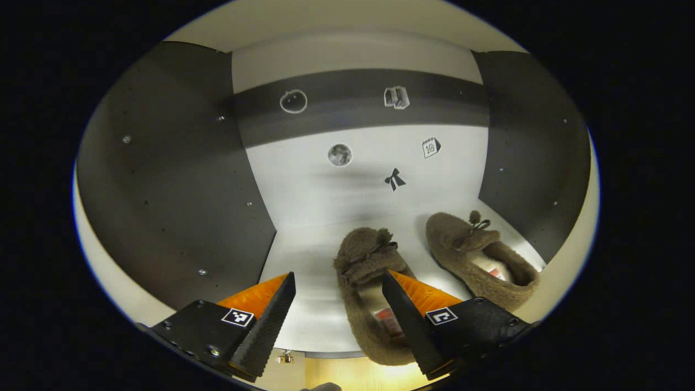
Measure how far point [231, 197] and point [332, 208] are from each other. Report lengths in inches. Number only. 7
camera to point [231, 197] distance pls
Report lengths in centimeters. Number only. 21
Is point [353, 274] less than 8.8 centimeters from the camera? No.
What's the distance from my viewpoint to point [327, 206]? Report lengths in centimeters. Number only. 33
